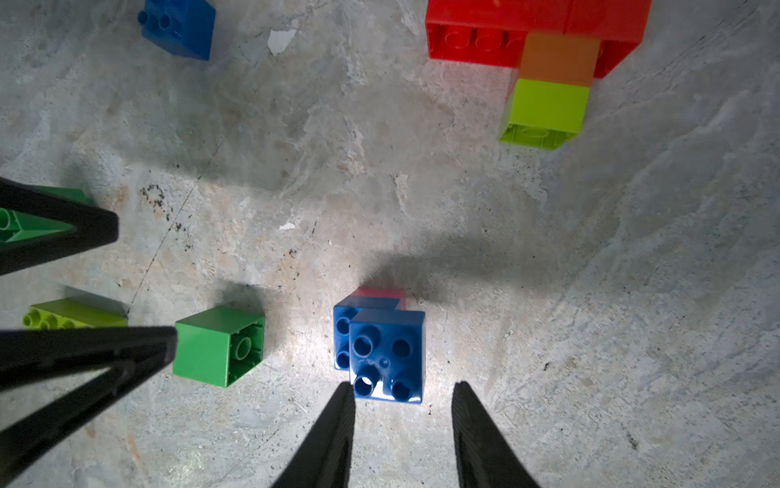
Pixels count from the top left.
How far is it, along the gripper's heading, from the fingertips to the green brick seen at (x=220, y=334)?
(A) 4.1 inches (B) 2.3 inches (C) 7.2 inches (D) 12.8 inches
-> (B) 2.3 inches
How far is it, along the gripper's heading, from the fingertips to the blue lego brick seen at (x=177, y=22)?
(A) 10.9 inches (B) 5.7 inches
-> (B) 5.7 inches
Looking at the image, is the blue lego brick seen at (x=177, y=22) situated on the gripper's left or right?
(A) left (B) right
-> (A) left
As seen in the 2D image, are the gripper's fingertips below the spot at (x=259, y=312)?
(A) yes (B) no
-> (A) yes
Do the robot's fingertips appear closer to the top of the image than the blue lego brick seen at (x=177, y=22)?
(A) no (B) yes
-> (A) no
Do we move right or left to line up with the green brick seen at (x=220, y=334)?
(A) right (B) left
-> (B) left
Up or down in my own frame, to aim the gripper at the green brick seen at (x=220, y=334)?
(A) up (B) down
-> (B) down
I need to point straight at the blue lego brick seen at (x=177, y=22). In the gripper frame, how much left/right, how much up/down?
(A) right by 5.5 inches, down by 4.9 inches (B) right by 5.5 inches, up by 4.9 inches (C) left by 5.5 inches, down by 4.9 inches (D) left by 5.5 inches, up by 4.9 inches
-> (D) left by 5.5 inches, up by 4.9 inches
